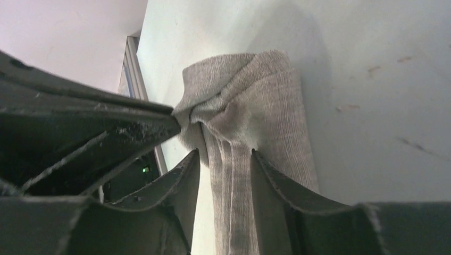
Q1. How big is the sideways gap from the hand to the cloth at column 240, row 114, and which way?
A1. right 0.9 cm

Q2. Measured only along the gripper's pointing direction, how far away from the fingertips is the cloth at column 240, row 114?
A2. ~0.8 cm

